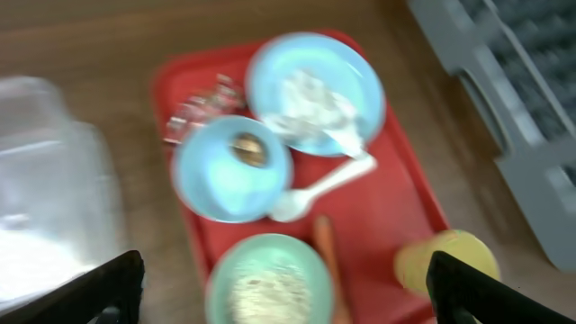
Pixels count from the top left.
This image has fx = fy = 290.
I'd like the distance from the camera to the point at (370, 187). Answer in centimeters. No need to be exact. about 38 centimeters
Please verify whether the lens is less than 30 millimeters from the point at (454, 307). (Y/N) N
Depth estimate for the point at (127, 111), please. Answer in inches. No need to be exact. about 14 inches
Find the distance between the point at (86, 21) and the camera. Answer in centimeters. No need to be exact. about 39 centimeters
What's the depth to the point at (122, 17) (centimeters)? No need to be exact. about 40 centimeters
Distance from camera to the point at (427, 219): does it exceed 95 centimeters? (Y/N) N
